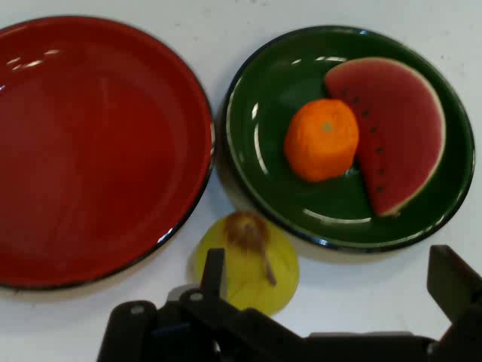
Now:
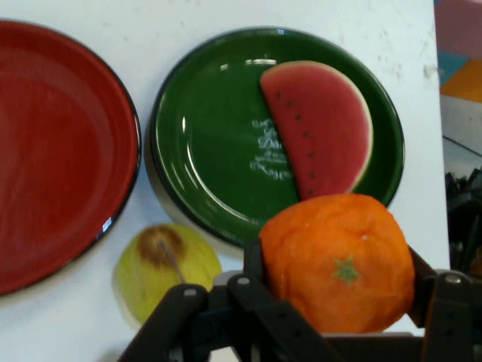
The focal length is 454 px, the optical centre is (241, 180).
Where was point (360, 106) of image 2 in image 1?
[432, 101]
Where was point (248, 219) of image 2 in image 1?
[317, 212]
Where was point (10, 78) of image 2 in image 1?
[88, 74]
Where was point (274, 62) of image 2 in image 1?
[340, 59]
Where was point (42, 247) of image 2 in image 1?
[121, 234]
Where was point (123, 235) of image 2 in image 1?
[196, 225]
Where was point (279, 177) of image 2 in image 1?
[344, 173]
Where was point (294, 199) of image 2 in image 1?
[361, 195]
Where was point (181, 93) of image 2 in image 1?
[250, 89]
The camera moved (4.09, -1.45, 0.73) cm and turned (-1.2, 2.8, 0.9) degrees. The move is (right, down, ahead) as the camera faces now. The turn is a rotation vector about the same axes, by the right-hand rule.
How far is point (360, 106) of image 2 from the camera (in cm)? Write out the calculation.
In image 1: (432, 101)
Lens distortion: small
Without the rotation = (432, 101) rotated by (1.2, -2.8, -0.9) degrees = (406, 90)
Parallax in x = 406 - 360 = 46 px
Pixels from centre = 406 - 241 = 165 px
Depth = (focal length · move right - pixels from centre · move ahead) / parallax = (454 · 4.09 - 165 · 0.73) / 46 = (1856.86 - 120.45) / 46 = 1736.41 / 46 = 37.7 cm
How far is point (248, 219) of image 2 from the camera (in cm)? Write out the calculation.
In image 1: (317, 212)
Lens distortion: small
Without the rotation = (317, 212) rotated by (1.2, -2.8, -0.9) degrees = (295, 201)
Parallax in x = 295 - 248 = 47 px
Pixels from centre = 295 - 241 = 54 px
Depth = (focal length · move right - pixels from centre · move ahead) / parallax = (454 · 4.09 - 54 · 0.73) / 47 = (1856.86 - 39.42) / 47 = 1817.44 / 47 = 38.7 cm
